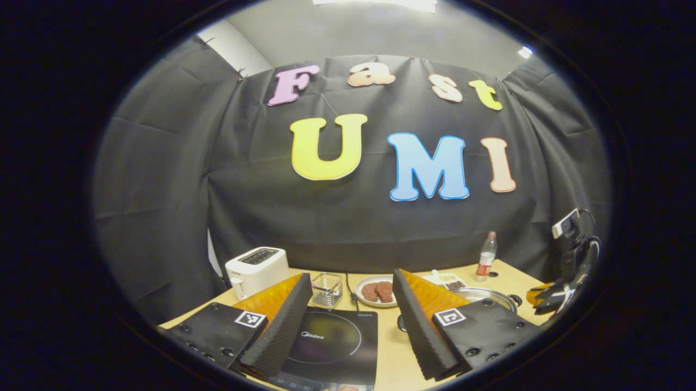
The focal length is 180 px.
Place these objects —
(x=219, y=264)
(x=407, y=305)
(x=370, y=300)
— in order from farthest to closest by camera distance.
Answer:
1. (x=219, y=264)
2. (x=370, y=300)
3. (x=407, y=305)

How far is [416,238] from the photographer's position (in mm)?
622

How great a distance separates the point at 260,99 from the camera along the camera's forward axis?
0.819 meters

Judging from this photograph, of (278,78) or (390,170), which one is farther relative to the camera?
(278,78)

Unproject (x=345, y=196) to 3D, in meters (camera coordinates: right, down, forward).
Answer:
(-0.011, -0.008, 0.673)

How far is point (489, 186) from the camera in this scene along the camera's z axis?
58.2 centimetres

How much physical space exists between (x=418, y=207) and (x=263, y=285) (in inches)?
24.19

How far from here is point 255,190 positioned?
698mm

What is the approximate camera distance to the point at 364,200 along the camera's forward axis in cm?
66.5

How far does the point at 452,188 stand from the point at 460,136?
0.968ft

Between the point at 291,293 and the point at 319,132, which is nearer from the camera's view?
the point at 291,293

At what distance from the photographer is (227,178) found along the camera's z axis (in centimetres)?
71.9

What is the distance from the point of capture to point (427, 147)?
0.657 m

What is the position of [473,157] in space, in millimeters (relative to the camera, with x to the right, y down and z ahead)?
(566, -210, 615)

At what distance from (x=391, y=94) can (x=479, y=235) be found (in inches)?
33.21

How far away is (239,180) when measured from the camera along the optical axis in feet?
2.334

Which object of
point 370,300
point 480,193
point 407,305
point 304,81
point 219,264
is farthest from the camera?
point 304,81

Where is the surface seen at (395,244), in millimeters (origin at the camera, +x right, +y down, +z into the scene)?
(181, 204, 633)

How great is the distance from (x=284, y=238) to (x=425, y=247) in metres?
0.579

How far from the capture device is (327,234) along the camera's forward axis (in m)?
0.670

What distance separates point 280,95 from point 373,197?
874 millimetres

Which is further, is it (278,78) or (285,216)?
(278,78)

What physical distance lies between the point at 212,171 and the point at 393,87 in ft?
3.612
